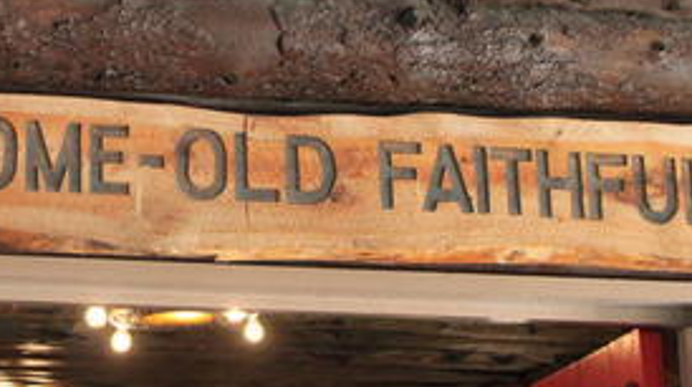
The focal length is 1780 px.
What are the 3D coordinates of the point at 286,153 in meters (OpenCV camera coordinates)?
(-0.17, -0.11, 4.96)

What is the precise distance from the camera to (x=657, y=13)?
5362 mm

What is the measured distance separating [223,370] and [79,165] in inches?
182

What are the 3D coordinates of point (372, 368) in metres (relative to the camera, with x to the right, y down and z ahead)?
(0.13, 0.88, 9.00)

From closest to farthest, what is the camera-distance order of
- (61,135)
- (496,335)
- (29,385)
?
(61,135) < (496,335) < (29,385)

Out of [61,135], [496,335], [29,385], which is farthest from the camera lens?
[29,385]

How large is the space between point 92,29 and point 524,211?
4.31 feet

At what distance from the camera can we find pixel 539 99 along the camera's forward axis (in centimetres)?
525

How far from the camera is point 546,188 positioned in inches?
202

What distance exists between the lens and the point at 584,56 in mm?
5269

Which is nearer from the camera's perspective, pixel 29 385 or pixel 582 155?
pixel 582 155

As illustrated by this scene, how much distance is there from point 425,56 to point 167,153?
807 millimetres

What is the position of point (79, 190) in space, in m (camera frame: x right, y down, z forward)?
(-0.71, -0.01, 4.76)

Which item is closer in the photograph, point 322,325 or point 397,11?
point 397,11

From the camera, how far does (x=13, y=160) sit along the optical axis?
4.73 m

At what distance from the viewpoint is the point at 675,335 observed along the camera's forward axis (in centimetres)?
566

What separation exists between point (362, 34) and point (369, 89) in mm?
164

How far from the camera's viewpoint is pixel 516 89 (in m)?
5.21

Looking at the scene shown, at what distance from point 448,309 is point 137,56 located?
1142 mm

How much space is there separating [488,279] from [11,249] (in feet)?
4.49

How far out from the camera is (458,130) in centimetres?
510

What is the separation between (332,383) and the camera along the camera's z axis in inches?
377

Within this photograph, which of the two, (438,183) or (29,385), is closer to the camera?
(438,183)
